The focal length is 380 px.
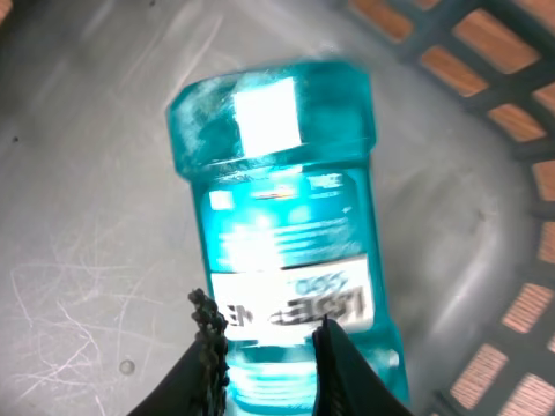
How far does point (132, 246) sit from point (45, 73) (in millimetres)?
83

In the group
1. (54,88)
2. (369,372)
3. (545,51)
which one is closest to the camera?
(369,372)

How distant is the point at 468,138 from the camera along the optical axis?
16.4 cm

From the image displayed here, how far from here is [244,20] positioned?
0.537ft

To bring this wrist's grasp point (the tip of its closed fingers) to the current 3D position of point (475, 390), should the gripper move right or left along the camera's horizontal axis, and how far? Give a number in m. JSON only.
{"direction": "right", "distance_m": 0.080}

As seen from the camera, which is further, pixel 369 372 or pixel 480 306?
pixel 480 306

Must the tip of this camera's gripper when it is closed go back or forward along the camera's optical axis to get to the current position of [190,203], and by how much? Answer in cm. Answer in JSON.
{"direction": "forward", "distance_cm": 7.0}

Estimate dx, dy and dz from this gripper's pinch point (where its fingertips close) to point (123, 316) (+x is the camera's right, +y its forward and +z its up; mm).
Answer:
(-67, 71, -14)

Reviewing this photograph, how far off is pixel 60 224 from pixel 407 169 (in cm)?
15.5

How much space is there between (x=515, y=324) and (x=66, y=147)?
201 mm

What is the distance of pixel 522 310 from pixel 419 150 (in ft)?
0.254

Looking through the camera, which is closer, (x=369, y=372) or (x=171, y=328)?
(x=369, y=372)

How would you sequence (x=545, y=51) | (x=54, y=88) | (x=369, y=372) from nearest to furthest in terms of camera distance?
(x=369, y=372) → (x=545, y=51) → (x=54, y=88)

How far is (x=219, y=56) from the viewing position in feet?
0.538

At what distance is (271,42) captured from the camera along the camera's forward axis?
165mm

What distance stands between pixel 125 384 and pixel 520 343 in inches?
6.50

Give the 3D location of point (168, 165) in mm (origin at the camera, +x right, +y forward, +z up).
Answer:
(-48, 165, 19)

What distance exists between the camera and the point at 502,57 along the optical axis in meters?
0.122

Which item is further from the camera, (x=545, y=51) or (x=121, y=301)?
(x=121, y=301)

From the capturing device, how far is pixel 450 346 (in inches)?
6.56

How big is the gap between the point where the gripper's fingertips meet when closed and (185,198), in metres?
0.089

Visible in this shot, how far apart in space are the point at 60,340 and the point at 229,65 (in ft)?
0.470

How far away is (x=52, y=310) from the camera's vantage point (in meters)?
0.164

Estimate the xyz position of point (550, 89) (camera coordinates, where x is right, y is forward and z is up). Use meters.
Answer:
(0.088, 0.120, 0.038)

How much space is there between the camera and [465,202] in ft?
0.552

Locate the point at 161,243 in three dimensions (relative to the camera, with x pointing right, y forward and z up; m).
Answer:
(-0.051, 0.166, -0.016)

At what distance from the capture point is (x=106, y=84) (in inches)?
6.37
